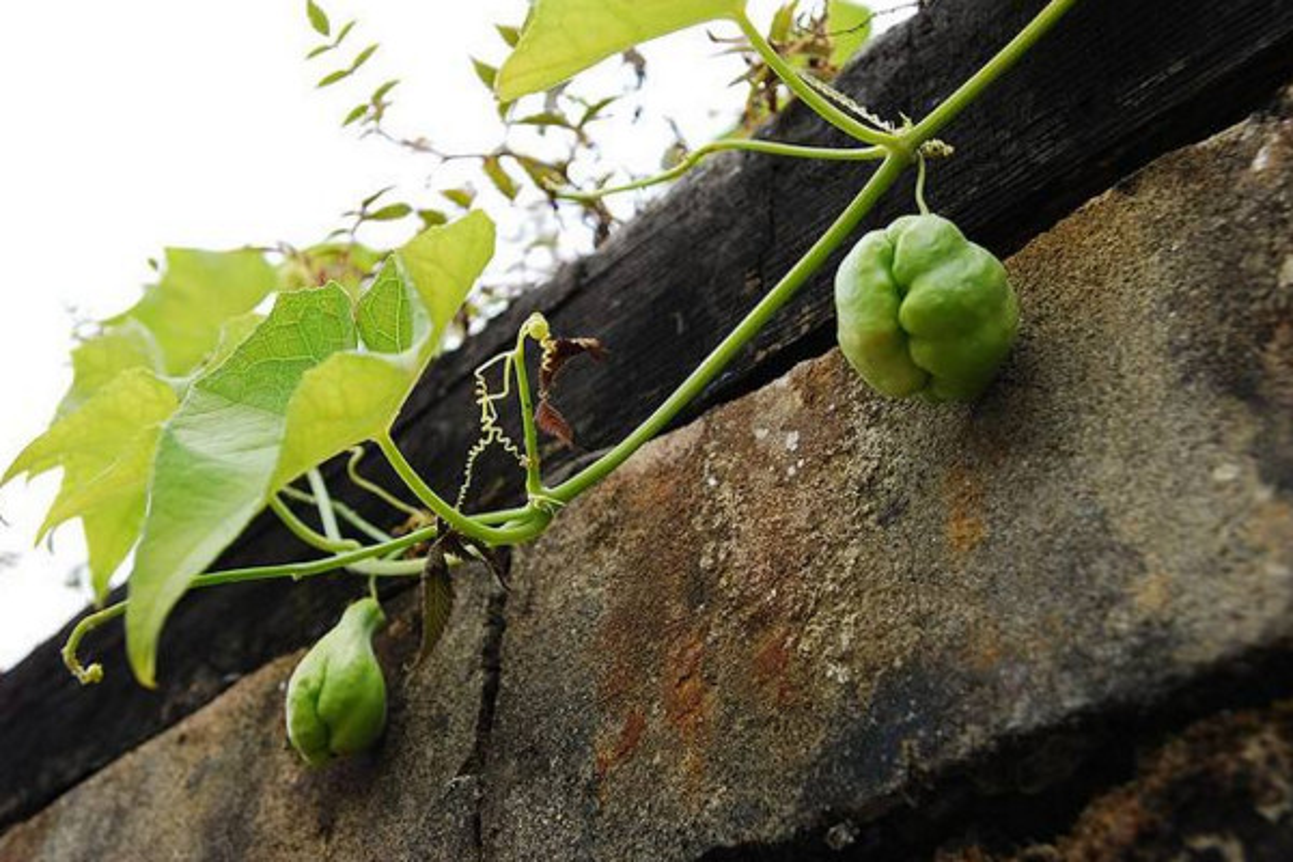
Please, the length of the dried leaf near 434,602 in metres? 0.061
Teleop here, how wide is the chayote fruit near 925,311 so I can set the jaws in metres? 0.076
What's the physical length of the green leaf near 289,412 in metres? 0.217
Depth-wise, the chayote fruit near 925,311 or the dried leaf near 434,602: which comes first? chayote fruit
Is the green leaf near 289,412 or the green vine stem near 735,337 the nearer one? green leaf
